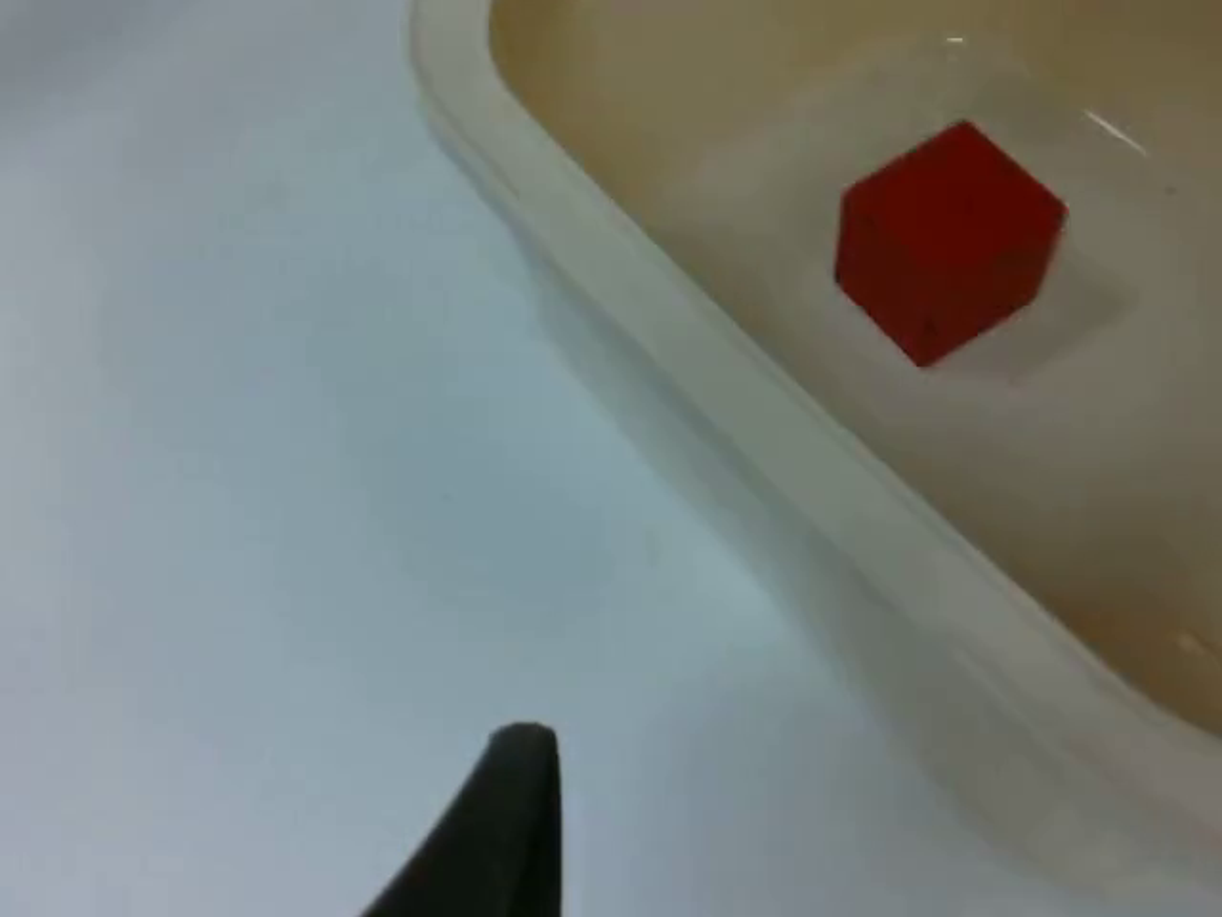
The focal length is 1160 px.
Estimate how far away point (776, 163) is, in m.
0.437
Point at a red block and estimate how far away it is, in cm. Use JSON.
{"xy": [948, 234], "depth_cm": 35.5}
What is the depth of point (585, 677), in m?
0.365
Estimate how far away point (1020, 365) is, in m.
0.391
